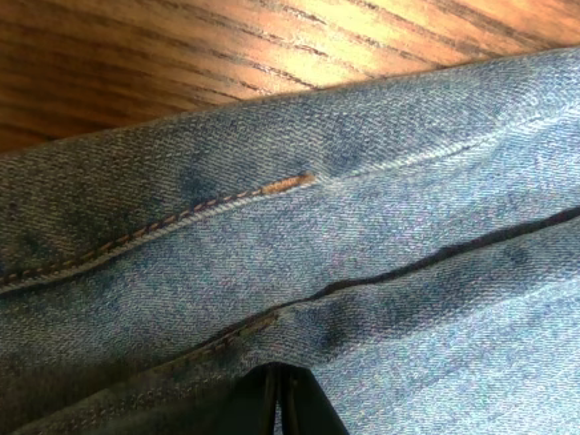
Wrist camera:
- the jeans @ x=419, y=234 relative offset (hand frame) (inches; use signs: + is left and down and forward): -1.3, -1.0, 0.7
